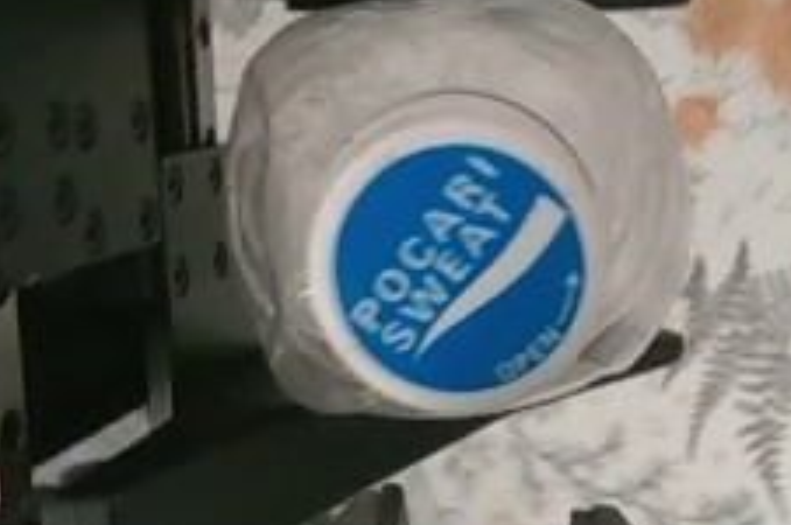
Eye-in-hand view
width of the blue cap in scene = 2.7 cm.
the blue cap camera depth = 12.9 cm.
